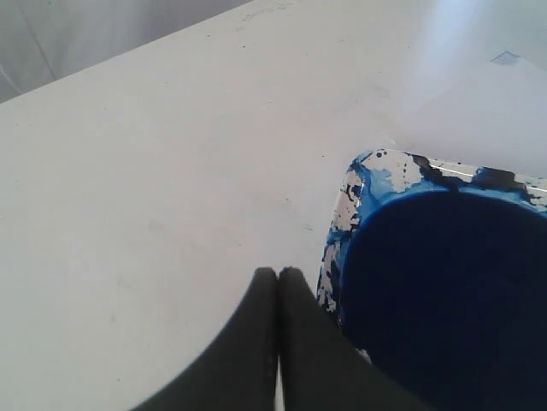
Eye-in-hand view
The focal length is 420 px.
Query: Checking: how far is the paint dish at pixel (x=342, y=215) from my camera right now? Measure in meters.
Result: The camera is separated from the paint dish at pixel (x=342, y=215) by 0.306 metres.
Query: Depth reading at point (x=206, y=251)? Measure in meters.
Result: Point (x=206, y=251) sits 0.312 metres from the camera.
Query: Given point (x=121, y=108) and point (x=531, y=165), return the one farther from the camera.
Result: Of the pair point (x=121, y=108) and point (x=531, y=165), the one farther out is point (x=121, y=108).
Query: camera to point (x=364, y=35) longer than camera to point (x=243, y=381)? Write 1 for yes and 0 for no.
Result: 1
